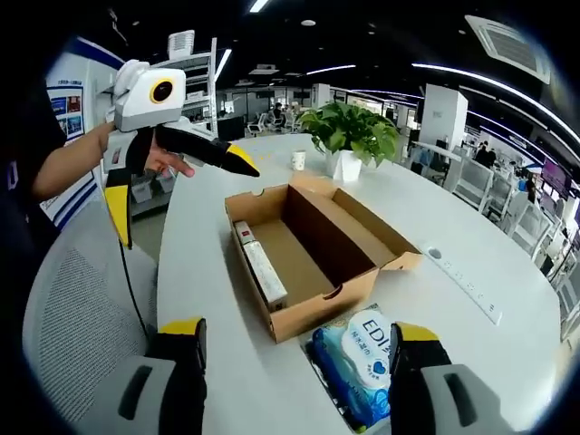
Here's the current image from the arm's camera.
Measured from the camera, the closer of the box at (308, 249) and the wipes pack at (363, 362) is the wipes pack.
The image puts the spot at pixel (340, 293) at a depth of 21.7cm.
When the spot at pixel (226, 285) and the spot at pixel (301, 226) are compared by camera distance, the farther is the spot at pixel (301, 226).
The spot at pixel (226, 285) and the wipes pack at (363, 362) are 25.2cm apart.
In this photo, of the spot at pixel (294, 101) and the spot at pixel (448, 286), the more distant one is the spot at pixel (294, 101).
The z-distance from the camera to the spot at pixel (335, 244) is 31.4cm.
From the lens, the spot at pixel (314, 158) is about 95.9cm away.
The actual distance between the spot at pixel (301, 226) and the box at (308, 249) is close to 5.7cm.
